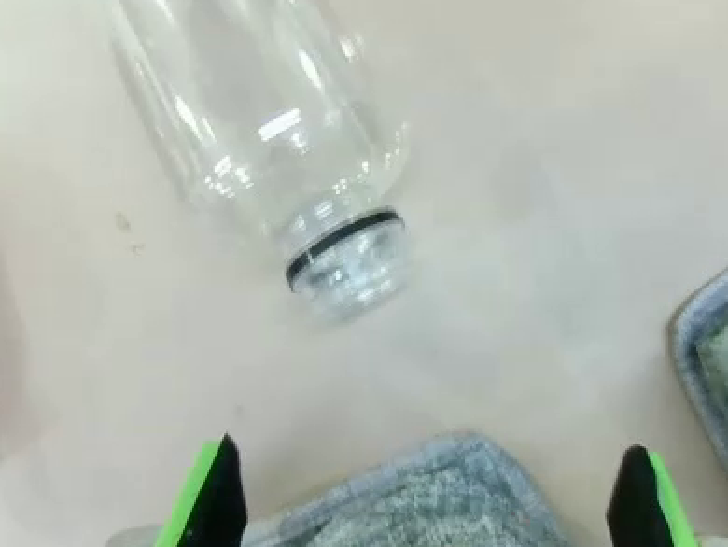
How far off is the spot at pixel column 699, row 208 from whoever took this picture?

23.2 centimeters

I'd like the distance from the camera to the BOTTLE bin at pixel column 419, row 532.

15.4 centimeters

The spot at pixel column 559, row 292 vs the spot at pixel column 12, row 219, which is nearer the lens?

the spot at pixel column 559, row 292

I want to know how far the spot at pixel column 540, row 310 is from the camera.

23.8 centimeters

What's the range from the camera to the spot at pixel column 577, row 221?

24.0 centimeters

